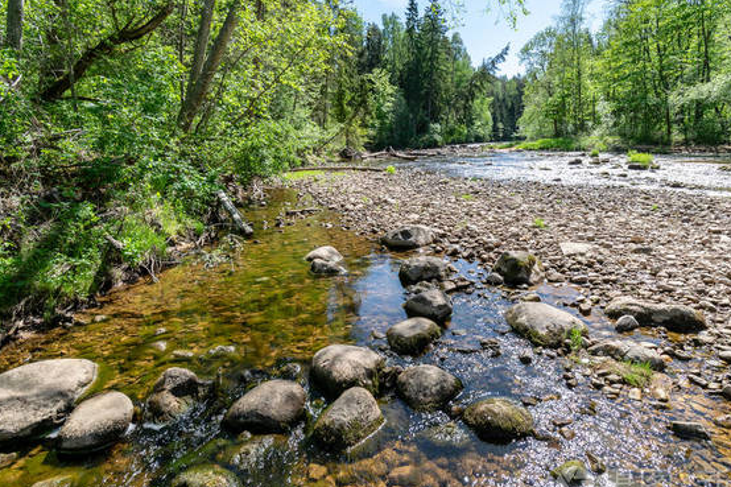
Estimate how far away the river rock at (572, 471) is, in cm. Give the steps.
Edges: (550, 473), (588, 473)
Actual size ≈ 27.5 cm
Size in the image = 588 − 550 = 38 px
Focal length ≈ 350 px
Distance = focal length × actual size / size in the image = 350 × 27.5 / 38 = 253.3 cm
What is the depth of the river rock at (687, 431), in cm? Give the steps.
Edges: (669, 428), (707, 431)
Actual size ≈ 30.1 cm
Size in the image = √((707 − 669)² + (431 − 428)²) = 38 px
Distance = focal length × actual size / size in the image = 350 × 30.1 / 38 = 277.2 cm
